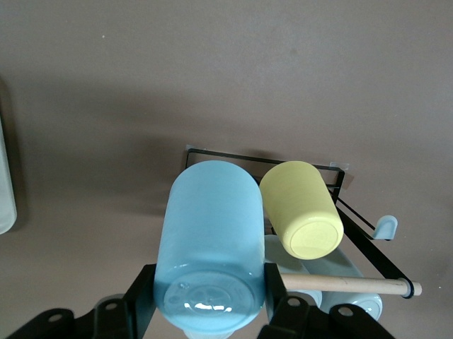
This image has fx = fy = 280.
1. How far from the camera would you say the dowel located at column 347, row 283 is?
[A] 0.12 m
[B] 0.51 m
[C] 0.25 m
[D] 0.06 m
C
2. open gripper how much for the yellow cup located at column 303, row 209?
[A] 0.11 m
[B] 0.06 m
B
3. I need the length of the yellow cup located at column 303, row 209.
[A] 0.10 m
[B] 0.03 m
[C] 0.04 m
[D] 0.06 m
A
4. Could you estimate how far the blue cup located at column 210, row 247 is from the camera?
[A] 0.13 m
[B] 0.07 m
A
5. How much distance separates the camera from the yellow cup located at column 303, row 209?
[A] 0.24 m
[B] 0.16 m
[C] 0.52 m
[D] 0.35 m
A
